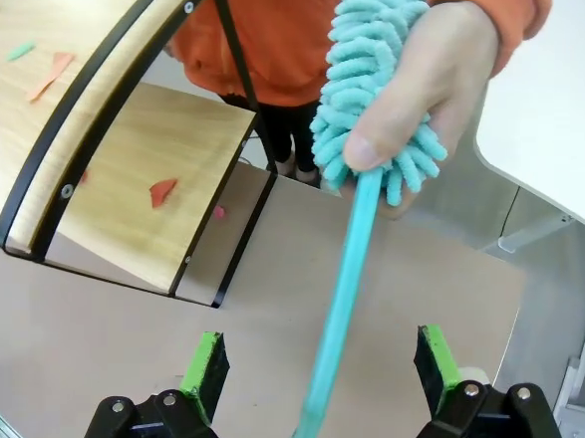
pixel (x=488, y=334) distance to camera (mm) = 423
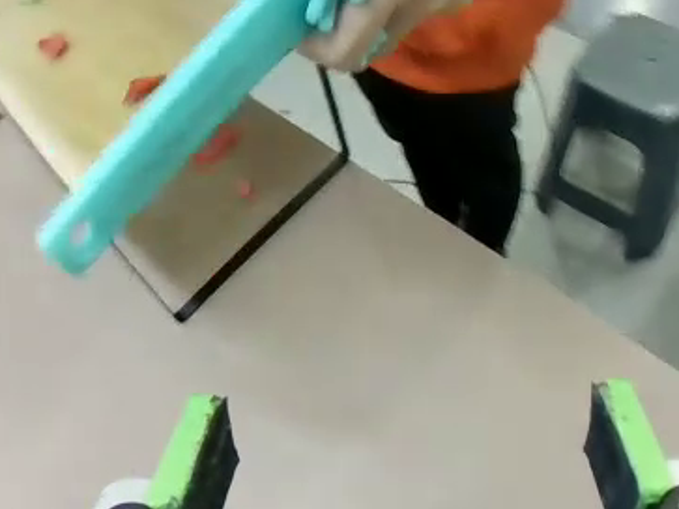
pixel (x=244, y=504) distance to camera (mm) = 457
